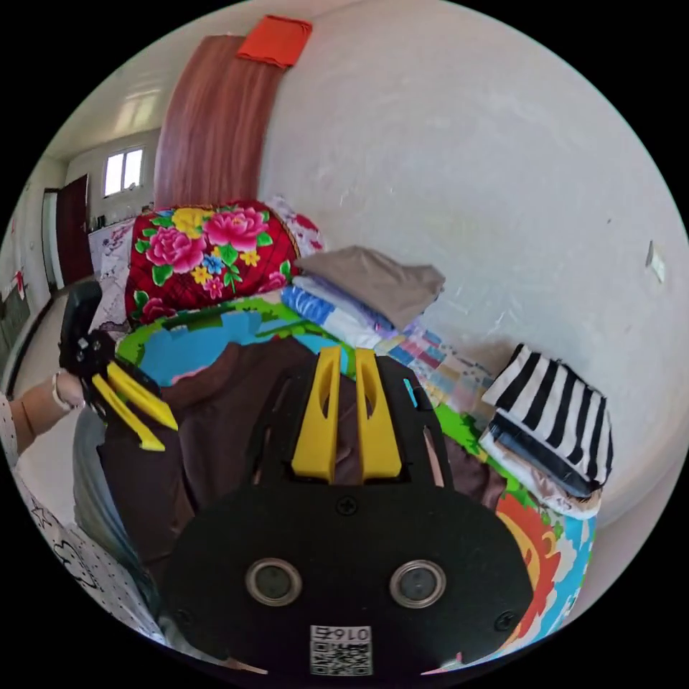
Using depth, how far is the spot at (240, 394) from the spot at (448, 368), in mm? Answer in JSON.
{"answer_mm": 711}
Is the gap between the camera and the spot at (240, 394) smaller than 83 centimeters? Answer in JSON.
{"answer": true}
